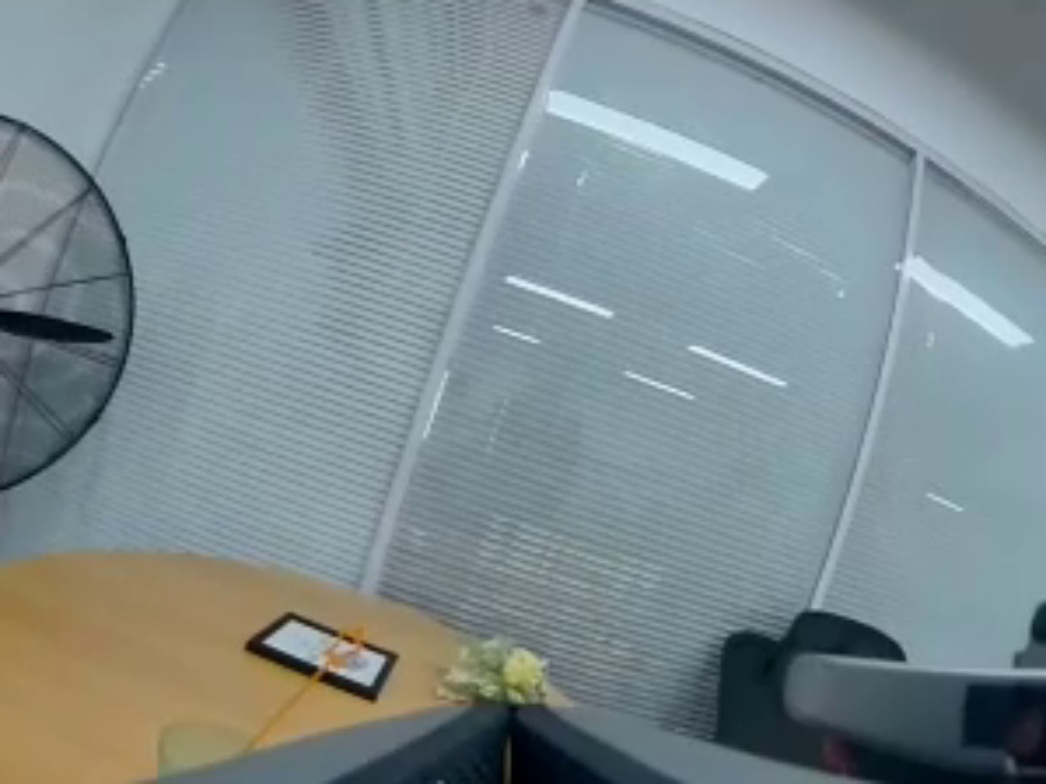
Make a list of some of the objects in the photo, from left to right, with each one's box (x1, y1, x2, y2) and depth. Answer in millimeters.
1. green glass cup: [157, 721, 248, 777], 343 mm
2. black framed tablet: [245, 612, 399, 700], 744 mm
3. window blind: [381, 7, 910, 732], 1201 mm
4. white yellow flower: [500, 648, 546, 700], 771 mm
5. black office chair: [714, 609, 906, 770], 1059 mm

